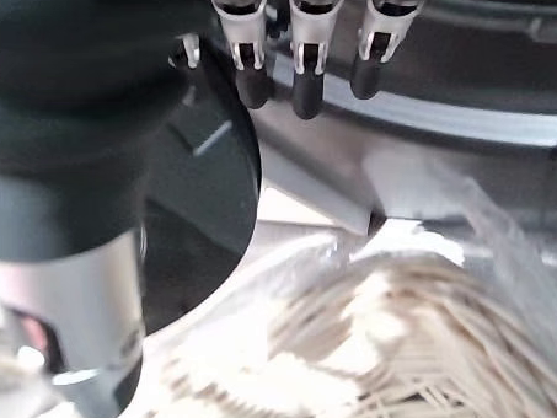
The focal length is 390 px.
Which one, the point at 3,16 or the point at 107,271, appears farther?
the point at 107,271

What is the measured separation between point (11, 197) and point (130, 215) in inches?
0.70

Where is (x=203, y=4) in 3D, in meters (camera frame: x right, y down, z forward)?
(-0.012, -0.032, 0.060)

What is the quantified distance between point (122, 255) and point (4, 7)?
40 millimetres

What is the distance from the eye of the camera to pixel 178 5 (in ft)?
0.180

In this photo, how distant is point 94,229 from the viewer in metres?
0.061

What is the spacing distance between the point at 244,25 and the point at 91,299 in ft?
0.334

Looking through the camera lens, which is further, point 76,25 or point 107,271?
point 107,271

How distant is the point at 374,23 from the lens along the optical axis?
0.414 feet

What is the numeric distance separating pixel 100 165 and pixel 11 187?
1.2 cm

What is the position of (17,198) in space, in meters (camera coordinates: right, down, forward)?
(-0.037, -0.001, 0.053)

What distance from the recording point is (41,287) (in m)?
0.062

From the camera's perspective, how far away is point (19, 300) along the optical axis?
2.46 inches

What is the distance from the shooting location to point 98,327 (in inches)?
2.76

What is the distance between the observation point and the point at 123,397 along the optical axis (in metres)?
0.083

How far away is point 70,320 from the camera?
6.7 centimetres

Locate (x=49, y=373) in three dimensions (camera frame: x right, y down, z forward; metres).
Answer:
(-0.042, 0.030, 0.071)

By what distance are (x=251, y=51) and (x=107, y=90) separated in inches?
4.05

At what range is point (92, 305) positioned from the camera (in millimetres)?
68
